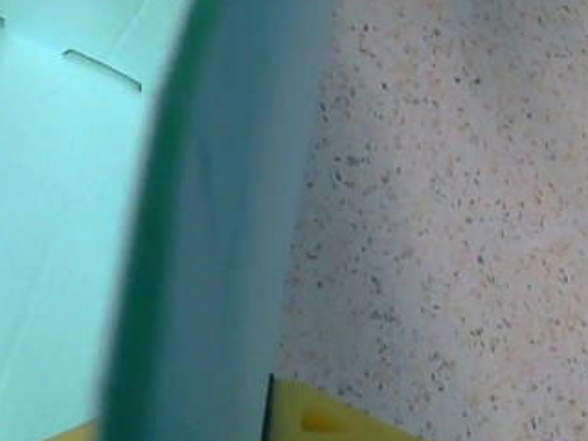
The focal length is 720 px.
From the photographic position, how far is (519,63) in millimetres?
329

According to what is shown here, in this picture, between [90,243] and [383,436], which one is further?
[90,243]

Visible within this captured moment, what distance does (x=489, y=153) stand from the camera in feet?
0.98

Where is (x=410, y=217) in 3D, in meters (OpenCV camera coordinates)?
(0.041, -0.001, 0.266)

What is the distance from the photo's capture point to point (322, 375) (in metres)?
0.23

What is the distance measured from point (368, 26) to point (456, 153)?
0.200 feet

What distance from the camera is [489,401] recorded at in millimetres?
260

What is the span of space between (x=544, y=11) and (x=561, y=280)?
13.6 cm

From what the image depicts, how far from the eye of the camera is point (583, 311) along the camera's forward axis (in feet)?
0.99

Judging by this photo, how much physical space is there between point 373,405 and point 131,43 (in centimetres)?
13.4

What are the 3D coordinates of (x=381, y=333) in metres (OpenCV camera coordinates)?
(0.028, 0.037, 0.244)

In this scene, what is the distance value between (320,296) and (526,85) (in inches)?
6.17

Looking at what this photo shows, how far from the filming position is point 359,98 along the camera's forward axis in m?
0.27

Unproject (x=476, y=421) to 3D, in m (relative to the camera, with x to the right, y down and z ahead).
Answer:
(0.061, 0.067, 0.255)

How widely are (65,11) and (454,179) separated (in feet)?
0.53

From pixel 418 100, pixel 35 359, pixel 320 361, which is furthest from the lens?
pixel 418 100

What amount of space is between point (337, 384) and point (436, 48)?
0.491 feet

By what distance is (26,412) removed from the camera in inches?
6.62

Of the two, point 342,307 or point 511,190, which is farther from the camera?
point 511,190

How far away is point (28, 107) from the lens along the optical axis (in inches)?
7.53

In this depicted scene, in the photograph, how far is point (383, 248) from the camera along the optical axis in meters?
0.26

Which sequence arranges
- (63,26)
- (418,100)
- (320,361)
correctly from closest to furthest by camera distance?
1. (63,26)
2. (320,361)
3. (418,100)

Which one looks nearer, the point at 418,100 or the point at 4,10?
the point at 4,10
